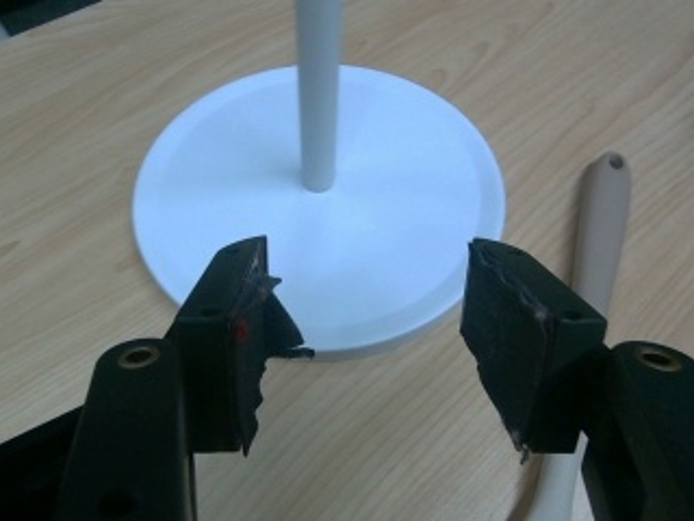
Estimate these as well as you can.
### I want to know how far the spot at (686,370) is from the camera. (in m)
0.069

### Who is nearer to the camera, the spot at (361,478) or the spot at (120,320)?
spot at (361,478)

### How far away does the spot at (677,372) sit from the point where this was shot? (in m)
0.068

### Taking depth into account, what's the distance between the spot at (677,372) and the spot at (354,400)? (in m)
0.163

